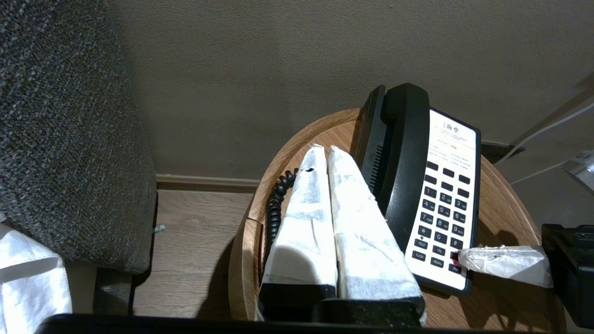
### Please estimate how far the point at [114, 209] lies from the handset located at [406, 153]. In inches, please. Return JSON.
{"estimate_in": 15.0}

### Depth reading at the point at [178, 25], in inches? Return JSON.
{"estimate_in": 14.4}

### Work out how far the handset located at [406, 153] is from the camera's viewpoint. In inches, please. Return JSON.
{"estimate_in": 11.7}

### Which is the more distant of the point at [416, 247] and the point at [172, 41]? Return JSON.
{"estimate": "point at [172, 41]"}

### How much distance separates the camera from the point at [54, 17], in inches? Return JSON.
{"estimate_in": 9.5}

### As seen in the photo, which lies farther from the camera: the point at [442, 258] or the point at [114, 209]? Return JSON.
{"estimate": "point at [114, 209]"}

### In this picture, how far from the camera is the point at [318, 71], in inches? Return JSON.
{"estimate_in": 18.4}

